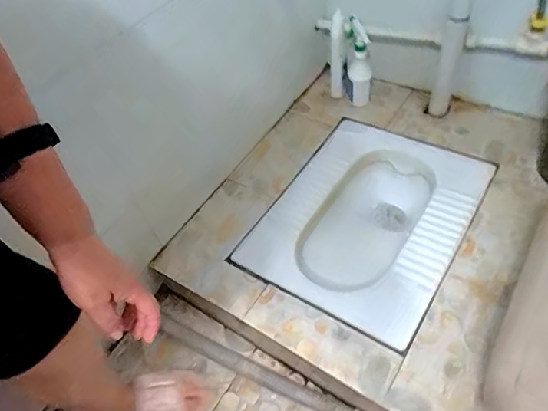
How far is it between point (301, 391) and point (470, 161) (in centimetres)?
65.0

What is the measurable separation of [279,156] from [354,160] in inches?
7.83

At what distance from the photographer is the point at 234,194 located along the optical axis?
1.065 metres

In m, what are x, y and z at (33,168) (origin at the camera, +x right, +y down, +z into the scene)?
(-0.208, -0.032, 0.370)

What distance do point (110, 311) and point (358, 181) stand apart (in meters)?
0.859

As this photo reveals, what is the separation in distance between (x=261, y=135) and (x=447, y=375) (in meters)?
0.712

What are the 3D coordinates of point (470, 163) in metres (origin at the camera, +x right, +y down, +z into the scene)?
(0.465, -0.099, 1.016)

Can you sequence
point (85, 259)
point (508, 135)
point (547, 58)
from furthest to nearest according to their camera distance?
point (508, 135) > point (547, 58) > point (85, 259)

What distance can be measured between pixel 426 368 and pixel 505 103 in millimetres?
710

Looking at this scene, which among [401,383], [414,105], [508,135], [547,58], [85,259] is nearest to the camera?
[85,259]

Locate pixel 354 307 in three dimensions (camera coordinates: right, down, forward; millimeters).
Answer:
(158, 200, 834)

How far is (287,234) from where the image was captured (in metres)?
0.978

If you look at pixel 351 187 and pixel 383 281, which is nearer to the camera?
pixel 383 281

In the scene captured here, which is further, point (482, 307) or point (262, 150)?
point (262, 150)

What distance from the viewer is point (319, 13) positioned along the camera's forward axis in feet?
3.821

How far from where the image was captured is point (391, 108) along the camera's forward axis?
1.199 m

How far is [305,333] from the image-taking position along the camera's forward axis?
808mm

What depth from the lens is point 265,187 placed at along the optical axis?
1062mm

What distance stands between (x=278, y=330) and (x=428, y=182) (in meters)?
0.540

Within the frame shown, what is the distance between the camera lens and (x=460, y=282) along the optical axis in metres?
0.836

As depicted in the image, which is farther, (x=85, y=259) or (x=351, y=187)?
(x=351, y=187)

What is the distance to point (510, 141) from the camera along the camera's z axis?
3.288 feet

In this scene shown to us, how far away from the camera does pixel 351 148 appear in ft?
3.685
